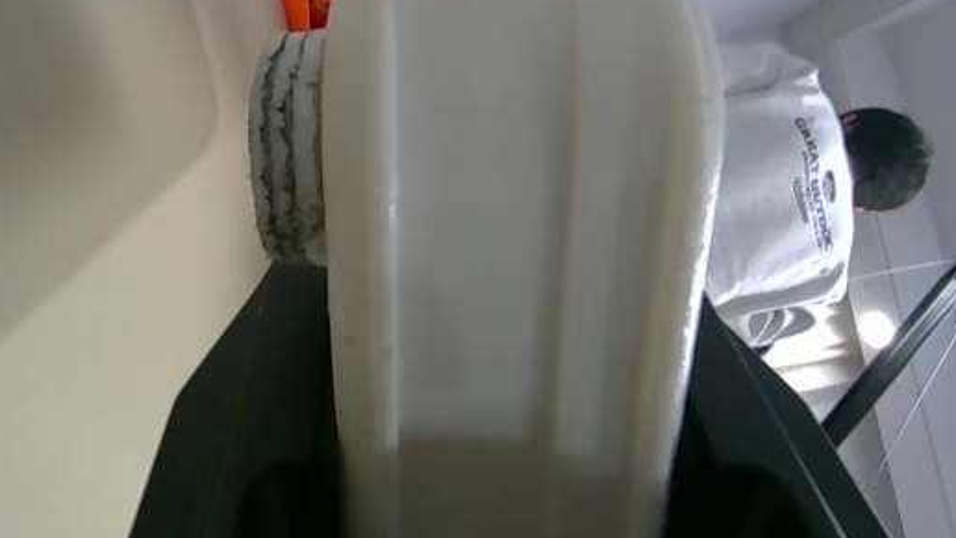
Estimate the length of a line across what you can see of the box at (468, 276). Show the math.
Actual span ~ 3.1 cm
Edge pixels: (328, 276), (703, 276)
Apparent span = 703 - 328 = 375 px
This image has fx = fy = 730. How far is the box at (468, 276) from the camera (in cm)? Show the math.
Depth = focal length * actual span / apparent span = 730 * 3.1 / 375 = 6.0 cm
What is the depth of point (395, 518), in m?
0.060
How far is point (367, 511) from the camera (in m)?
0.061
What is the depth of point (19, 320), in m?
0.136
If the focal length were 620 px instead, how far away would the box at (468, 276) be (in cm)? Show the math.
Depth = focal length * actual span / apparent span = 620 * 3.1 / 375 = 5.1 cm
